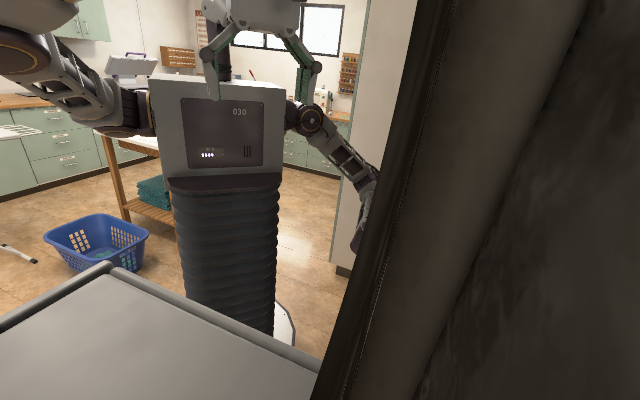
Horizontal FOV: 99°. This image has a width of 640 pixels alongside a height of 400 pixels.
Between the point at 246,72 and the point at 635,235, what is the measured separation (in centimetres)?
483.7

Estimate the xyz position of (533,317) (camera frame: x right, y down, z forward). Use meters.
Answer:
(0.171, 0.094, 0.218)

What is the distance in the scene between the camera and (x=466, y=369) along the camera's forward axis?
32.5 cm

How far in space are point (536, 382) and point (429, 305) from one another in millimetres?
289

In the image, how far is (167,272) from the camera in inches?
77.16

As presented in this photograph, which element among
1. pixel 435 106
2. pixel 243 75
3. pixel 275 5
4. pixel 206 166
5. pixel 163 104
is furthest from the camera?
pixel 243 75

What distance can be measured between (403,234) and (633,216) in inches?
11.71

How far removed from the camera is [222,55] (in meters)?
0.723

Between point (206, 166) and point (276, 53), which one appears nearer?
point (206, 166)

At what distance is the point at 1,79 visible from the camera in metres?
2.661

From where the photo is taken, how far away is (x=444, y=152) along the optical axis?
37.2 cm

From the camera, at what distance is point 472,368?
30.9cm

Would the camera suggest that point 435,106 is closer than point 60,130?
Yes

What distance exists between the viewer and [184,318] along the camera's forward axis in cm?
7.9

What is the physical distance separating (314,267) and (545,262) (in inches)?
79.66

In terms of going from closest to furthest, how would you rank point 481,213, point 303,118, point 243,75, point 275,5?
point 275,5
point 481,213
point 303,118
point 243,75

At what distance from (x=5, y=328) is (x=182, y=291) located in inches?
79.62

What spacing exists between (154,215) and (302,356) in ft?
8.110

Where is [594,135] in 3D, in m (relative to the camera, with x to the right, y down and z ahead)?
(0.205, -0.048, 0.204)

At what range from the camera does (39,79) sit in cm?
43.1

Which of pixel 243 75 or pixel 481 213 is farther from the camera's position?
pixel 243 75

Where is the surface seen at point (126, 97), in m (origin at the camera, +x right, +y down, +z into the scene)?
(-0.476, -0.252, 0.671)

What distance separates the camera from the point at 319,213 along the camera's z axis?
9.728 ft
